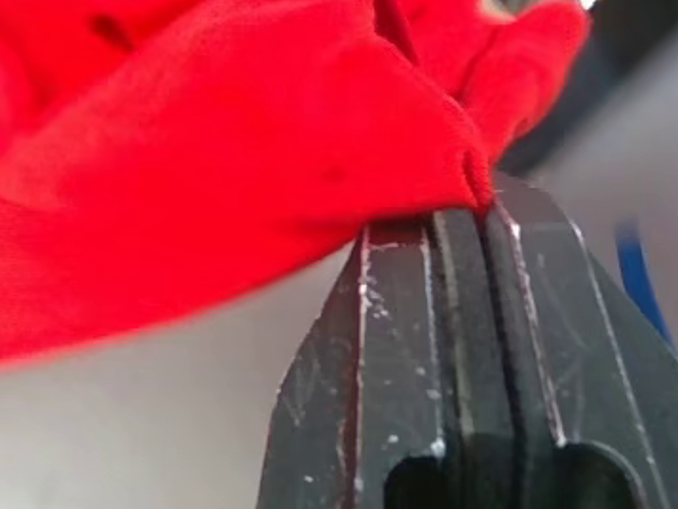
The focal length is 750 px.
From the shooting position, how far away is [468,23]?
0.345 feet

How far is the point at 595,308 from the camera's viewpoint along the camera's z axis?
0.064 metres

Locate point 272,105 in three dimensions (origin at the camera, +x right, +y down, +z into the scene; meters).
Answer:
(-0.008, -0.018, 0.087)

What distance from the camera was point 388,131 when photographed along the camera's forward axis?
0.078m

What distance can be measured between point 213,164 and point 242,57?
0.016 m

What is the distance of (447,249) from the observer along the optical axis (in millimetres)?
69

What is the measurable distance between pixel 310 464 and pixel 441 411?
0.011 meters

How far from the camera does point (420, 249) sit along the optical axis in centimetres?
6.9

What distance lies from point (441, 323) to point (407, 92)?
0.026 metres

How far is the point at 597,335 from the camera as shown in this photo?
0.062 m

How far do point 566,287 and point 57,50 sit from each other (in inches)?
6.24

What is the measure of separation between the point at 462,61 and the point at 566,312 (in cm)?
4.8

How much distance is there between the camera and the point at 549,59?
102mm

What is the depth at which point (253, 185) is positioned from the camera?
9.5 centimetres

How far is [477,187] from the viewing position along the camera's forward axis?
0.074 metres

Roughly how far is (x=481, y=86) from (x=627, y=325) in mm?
41

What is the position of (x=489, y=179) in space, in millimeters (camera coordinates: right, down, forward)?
(15, -8, 75)

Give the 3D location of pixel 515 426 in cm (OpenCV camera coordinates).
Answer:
(1.4, 1.3, 5.8)
